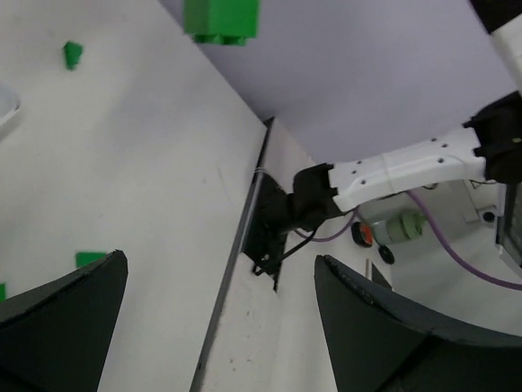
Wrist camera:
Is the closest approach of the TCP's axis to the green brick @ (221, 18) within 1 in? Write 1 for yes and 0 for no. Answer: 0
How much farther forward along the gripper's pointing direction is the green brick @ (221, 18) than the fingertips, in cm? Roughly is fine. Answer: That'd be 11 cm.
